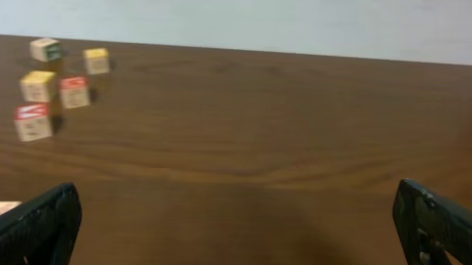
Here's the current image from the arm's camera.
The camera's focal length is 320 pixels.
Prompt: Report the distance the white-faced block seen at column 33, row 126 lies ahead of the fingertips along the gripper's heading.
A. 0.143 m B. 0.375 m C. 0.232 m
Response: C. 0.232 m

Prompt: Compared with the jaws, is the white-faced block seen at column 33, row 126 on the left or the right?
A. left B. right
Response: A. left

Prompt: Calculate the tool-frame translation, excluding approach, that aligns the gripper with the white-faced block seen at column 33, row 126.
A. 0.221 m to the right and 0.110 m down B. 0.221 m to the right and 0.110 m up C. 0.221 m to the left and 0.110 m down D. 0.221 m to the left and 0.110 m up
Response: C. 0.221 m to the left and 0.110 m down

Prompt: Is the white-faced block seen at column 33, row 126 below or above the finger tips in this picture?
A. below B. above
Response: B. above

